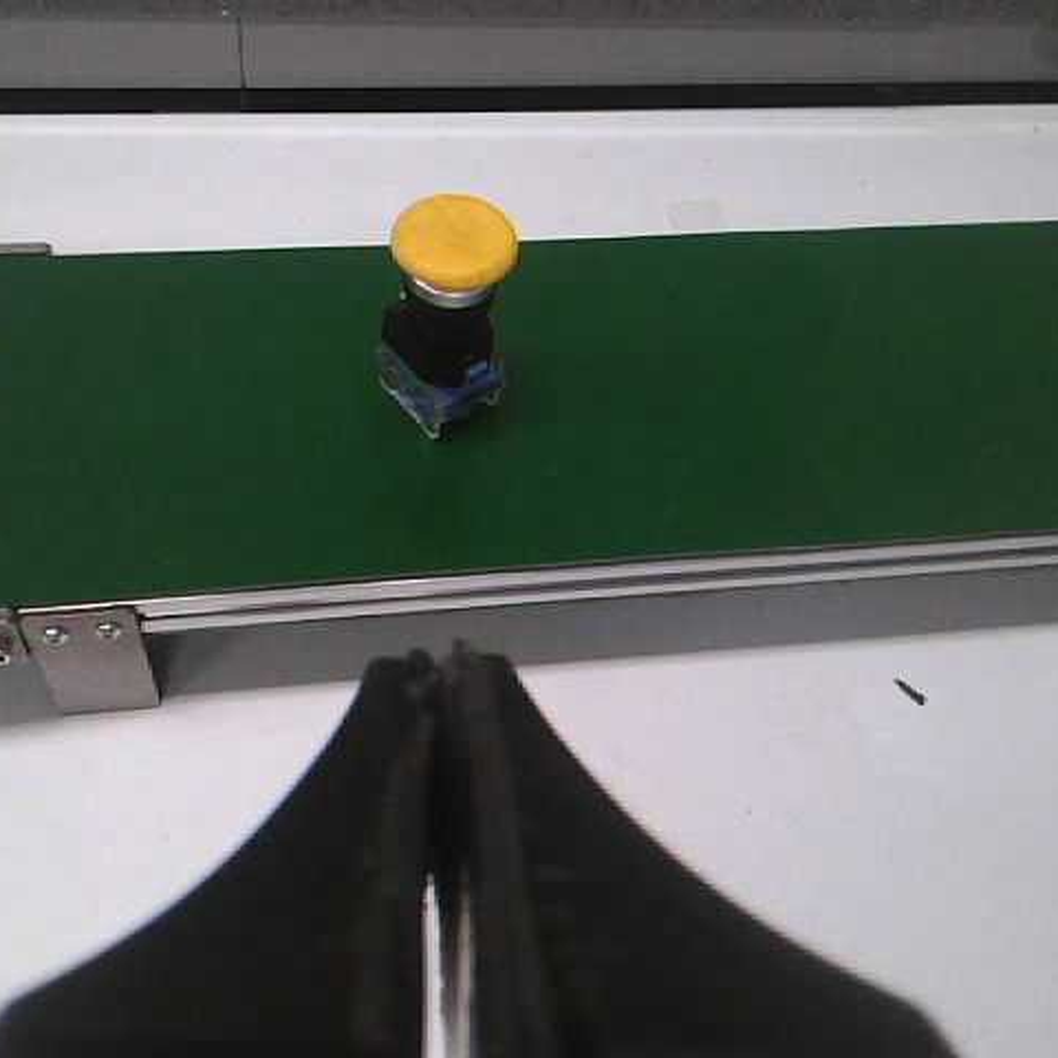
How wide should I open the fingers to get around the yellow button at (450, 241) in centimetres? 3.5 centimeters
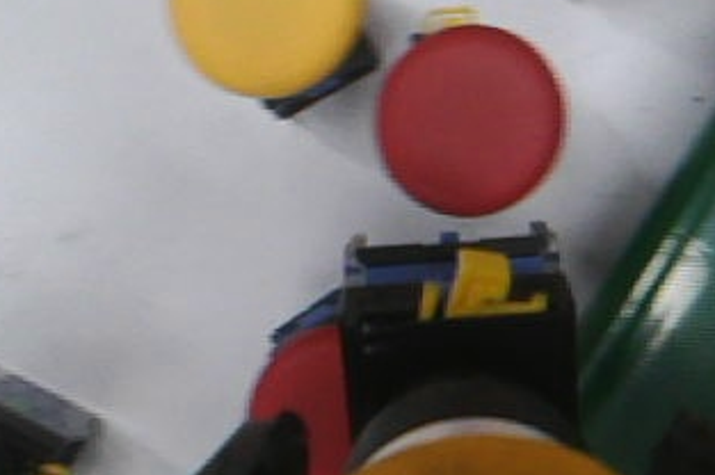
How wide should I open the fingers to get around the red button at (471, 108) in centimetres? 3.6 centimeters
